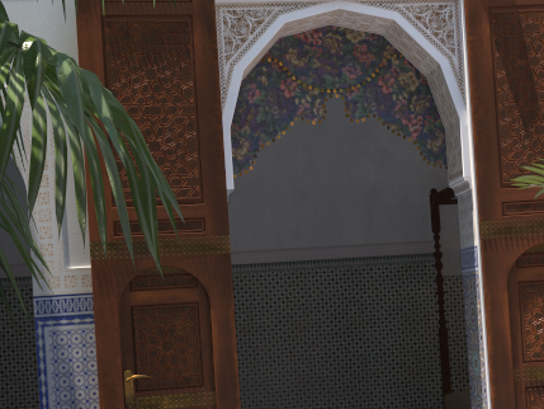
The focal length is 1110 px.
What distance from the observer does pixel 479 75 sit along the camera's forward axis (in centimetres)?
482

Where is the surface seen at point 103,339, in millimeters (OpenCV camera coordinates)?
(-683, 551, 4514)

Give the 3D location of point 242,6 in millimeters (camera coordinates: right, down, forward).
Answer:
(-121, -838, 4845)

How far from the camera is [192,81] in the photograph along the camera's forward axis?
15.4ft

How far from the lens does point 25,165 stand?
15.3ft

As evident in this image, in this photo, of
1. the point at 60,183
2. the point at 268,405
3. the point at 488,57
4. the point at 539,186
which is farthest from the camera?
the point at 268,405

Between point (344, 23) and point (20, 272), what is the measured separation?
3.26 meters

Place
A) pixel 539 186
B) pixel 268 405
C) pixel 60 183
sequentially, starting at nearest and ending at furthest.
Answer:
1. pixel 60 183
2. pixel 539 186
3. pixel 268 405

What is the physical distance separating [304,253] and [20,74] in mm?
3995

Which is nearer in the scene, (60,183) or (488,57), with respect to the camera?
(60,183)

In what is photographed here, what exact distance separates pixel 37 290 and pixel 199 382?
771 millimetres

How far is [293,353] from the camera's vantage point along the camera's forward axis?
746 cm

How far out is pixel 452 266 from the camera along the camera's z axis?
7437 mm

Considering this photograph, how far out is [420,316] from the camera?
298 inches

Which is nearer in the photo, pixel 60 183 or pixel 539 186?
pixel 60 183

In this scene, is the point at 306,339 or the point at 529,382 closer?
the point at 529,382

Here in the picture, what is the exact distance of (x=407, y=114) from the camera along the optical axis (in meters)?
5.15

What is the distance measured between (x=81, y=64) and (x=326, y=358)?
347cm

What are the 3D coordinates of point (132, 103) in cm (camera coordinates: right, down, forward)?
(-57, -41, 465)

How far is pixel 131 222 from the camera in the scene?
459 cm

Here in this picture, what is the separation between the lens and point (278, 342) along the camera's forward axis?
746 centimetres

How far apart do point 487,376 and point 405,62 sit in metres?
1.49

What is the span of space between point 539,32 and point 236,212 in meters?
3.12
